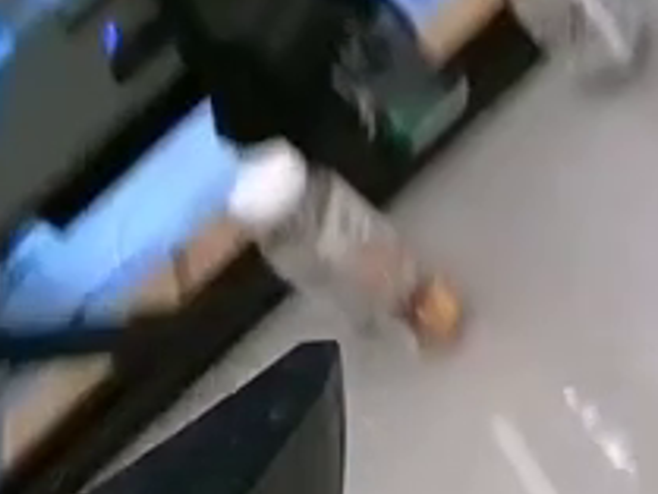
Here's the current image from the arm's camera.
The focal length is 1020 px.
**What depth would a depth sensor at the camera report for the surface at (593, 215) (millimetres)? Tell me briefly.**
Close to 506mm.

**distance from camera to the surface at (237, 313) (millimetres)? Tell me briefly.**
Looks like 669mm.

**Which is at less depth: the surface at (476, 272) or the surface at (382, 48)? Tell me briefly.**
The closer one is the surface at (476, 272).

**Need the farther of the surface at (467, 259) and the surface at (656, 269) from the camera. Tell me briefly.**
The farther one is the surface at (467, 259).

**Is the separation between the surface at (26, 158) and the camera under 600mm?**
no

